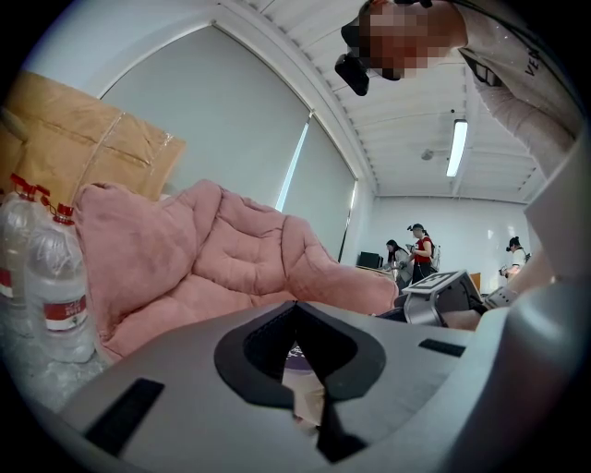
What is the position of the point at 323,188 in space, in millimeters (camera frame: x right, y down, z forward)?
(411, -670, 1934)

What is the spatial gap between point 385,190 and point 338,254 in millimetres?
2336

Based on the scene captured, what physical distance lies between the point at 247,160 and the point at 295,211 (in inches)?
28.22

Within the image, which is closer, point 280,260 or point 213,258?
point 213,258

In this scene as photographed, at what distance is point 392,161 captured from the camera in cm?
234.9

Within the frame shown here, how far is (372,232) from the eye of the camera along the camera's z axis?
10.586 feet

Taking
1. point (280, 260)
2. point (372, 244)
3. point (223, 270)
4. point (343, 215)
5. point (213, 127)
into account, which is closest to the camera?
point (223, 270)

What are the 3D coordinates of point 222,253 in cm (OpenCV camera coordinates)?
(-28.3, 7.1, 50.3)

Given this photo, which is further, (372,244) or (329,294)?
(372,244)

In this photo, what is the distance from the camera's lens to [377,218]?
3264 millimetres

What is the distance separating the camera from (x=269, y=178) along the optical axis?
1.242m

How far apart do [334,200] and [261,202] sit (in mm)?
1415

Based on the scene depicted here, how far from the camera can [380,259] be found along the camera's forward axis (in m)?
2.576

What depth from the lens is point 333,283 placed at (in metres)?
0.357

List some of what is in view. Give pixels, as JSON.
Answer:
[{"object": "long ceiling strip light", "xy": [457, 149]}]

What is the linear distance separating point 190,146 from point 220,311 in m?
1.057

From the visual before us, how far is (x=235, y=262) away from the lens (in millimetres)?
519

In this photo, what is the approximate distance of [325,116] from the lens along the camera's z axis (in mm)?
1648
